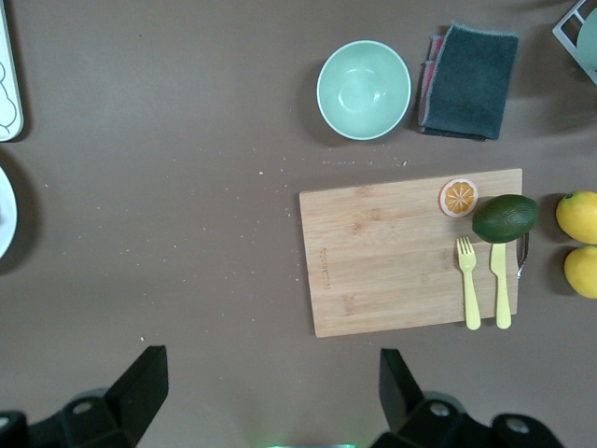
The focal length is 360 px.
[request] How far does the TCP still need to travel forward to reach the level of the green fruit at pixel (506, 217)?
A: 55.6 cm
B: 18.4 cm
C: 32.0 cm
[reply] C
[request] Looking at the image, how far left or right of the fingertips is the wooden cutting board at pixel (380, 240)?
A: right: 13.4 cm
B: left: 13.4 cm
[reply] A
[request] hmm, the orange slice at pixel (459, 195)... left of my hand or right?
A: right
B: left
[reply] A
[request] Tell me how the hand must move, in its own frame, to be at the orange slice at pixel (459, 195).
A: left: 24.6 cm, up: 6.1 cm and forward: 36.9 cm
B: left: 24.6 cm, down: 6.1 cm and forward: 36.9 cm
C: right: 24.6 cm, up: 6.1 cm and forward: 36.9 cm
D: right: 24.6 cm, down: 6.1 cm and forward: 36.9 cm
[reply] C
